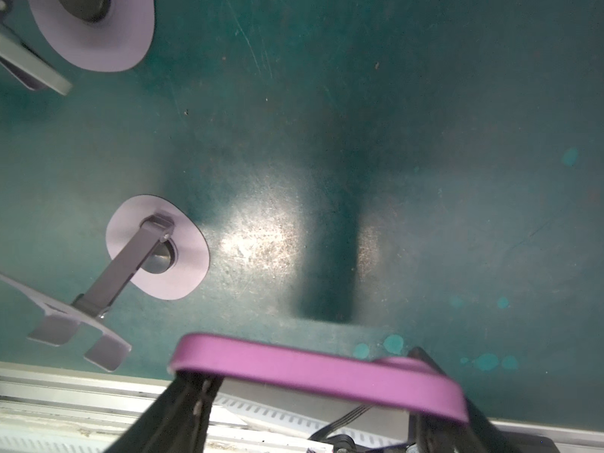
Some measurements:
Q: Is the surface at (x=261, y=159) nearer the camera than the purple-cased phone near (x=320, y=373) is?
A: No.
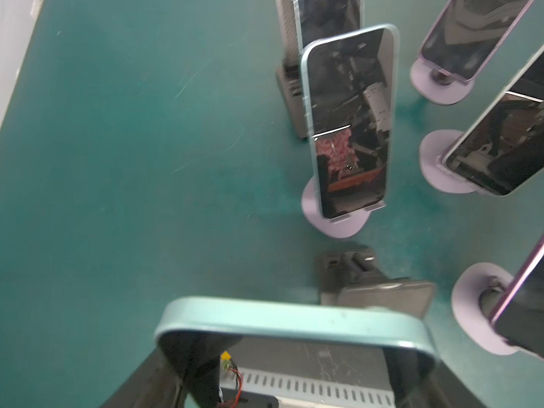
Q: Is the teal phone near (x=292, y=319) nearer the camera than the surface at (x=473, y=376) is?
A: Yes.
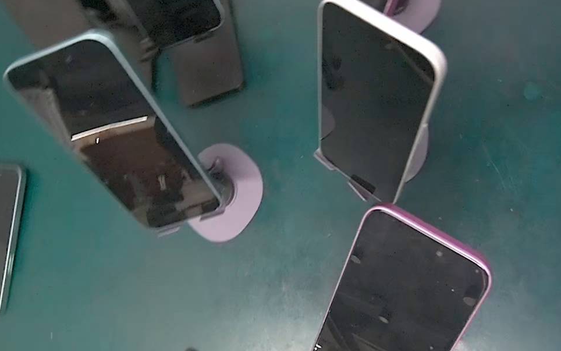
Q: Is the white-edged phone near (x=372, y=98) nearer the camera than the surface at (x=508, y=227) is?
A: Yes.
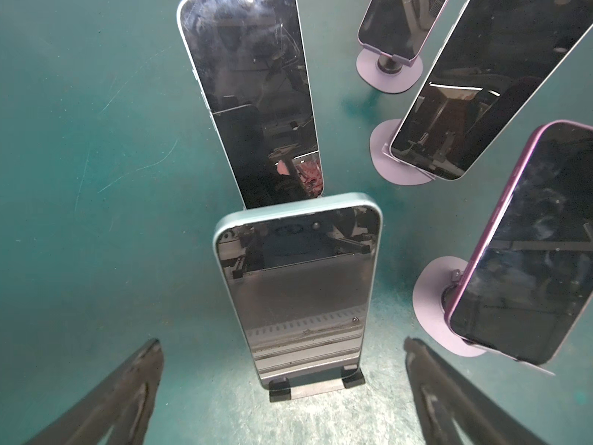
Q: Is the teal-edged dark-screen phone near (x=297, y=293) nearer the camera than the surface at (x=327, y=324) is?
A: Yes.
